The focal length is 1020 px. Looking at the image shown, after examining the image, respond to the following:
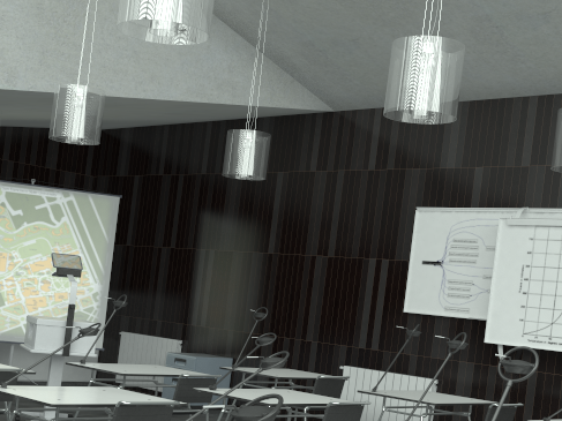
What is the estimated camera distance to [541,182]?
29.2ft

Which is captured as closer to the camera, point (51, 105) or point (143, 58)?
point (143, 58)

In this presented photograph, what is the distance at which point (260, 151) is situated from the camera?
8305 mm

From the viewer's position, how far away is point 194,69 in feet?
30.4

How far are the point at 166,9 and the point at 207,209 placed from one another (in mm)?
7961

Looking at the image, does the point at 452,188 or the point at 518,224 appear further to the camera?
the point at 452,188

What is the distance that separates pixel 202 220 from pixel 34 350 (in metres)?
3.91

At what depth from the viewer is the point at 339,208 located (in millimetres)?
10381

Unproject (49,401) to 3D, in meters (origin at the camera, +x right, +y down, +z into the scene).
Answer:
(-1.15, 0.95, 4.98)

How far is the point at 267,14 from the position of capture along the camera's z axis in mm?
8607

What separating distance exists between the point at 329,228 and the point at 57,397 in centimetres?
553

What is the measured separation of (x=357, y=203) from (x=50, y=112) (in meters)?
3.20

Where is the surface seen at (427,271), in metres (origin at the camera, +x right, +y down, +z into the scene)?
(1.35, 0.57, 9.48)

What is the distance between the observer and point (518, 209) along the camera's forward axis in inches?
354

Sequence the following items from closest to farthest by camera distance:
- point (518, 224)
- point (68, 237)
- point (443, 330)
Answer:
point (518, 224) < point (443, 330) < point (68, 237)

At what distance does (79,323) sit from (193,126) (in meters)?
4.32

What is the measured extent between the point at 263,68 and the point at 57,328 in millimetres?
3287

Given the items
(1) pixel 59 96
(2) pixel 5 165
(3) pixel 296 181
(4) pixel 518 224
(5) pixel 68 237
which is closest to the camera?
(1) pixel 59 96

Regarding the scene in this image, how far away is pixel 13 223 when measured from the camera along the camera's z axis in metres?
11.3

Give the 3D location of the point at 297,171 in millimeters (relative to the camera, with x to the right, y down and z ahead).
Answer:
(167, -409, 10866)

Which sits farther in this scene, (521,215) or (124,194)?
(124,194)

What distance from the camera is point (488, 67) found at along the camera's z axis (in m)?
8.87

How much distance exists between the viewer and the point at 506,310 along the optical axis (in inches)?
341
